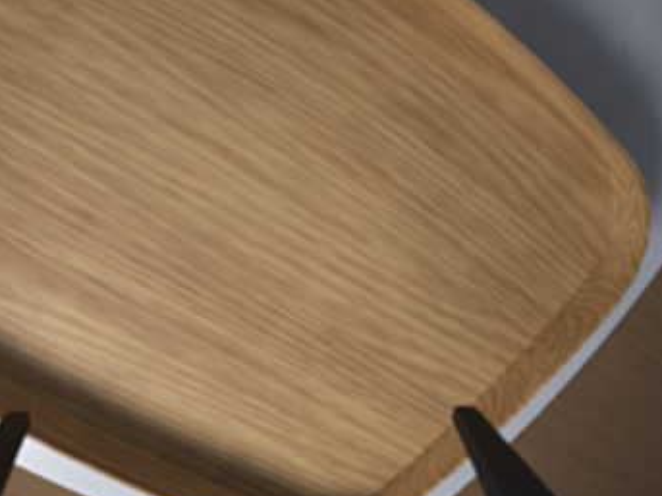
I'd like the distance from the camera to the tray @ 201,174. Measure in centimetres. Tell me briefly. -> Looking through the camera, the tray @ 201,174 is about 18.3 cm away.
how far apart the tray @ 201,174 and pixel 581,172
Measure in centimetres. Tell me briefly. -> Straight-line distance, the tray @ 201,174 to pixel 581,172: 14.8 cm.
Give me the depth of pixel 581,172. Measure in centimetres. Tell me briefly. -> Pixel 581,172 sits 20.1 cm from the camera.
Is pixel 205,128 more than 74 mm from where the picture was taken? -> Yep
